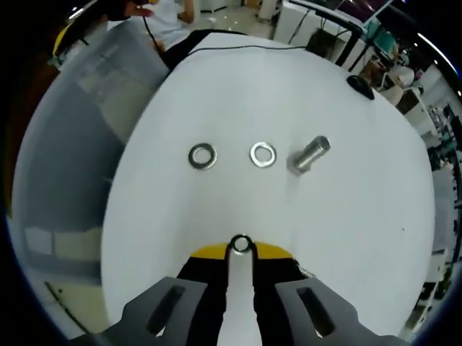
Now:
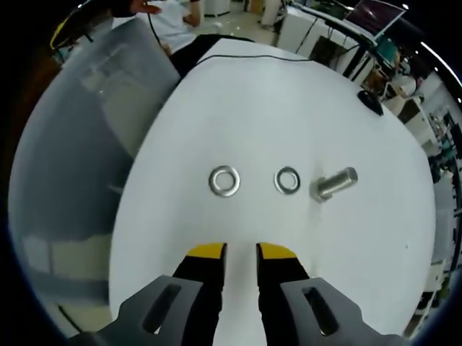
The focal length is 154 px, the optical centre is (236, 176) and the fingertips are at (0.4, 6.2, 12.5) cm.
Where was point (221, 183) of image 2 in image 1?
[199, 158]
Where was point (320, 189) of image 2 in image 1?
[296, 161]
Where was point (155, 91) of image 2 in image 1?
[147, 86]
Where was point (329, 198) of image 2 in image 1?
[307, 171]
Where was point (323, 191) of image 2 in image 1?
[300, 163]
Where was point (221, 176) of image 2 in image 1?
[200, 152]
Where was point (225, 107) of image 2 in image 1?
[208, 94]
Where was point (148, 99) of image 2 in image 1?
[139, 93]
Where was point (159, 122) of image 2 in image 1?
[148, 112]
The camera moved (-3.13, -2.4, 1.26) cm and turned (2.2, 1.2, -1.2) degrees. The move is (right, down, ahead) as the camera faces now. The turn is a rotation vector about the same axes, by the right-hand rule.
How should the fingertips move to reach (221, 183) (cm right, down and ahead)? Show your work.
Same point in image 1: (199, 158)
Lens distortion: small
Without the rotation = (199, 158) rotated by (-2.2, -1.2, 1.2) degrees = (196, 163)
Disparity in x = 196 - 221 = -25 px
Pixels from centre = 196 - 236 = -40 px
Depth = (focal length * move right - pixels from centre * move ahead) / disparity = (154 * (-3.13) - (-40) * 1.26) / (-25) = (-482.02 - (-50.4)) / (-25) = -431.62 / (-25) = 17.3 cm
Right of the camera = (x - centre x) * depth / focal length = (221 - 236) * 17.3 / 154 = -1.7 cm
Down from the camera = (y - centre y) * depth / focal length = (183 - 176) * 17.3 / 154 = 0.8 cm
Offset = (right, down, depth) - fingertips = (-1.7, 0.8, 17.3) - (0.4, 6.2, 12.5) = (-2.1, -5.4, 4.8) cm
Would closing now pinch that exact spot? no
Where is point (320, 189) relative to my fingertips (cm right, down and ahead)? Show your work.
Same point in image 1: (296, 161)
Lens distortion: too large to triangulate
Depth by eye ≈ 16.4 cm
Right of the camera ≈ 10.1 cm
Down from the camera ≈ 1.5 cm
Offset = (right, down, depth) - fingertips = (10.1, 1.5, 16.4) - (0.4, 6.2, 12.5) = (9.7, -4.7, 3.9) cm
Would closing now pinch that exact spot? no
